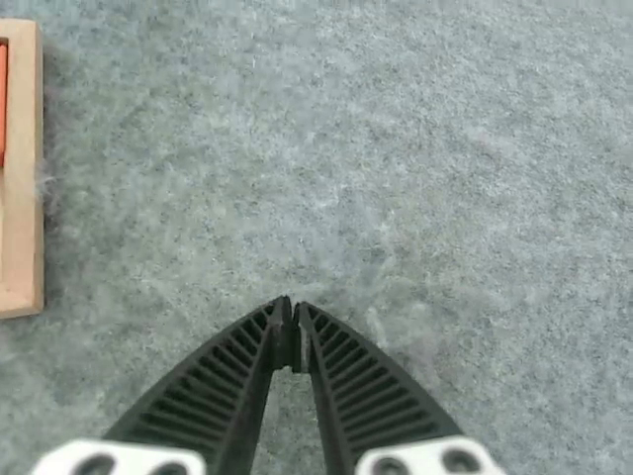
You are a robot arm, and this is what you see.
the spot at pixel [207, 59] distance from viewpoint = 212mm
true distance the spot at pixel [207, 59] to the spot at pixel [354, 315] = 136mm
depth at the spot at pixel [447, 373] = 179mm
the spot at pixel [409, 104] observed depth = 229mm
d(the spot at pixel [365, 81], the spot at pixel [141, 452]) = 198mm
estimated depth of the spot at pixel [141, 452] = 75mm
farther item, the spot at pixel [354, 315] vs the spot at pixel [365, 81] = the spot at pixel [365, 81]
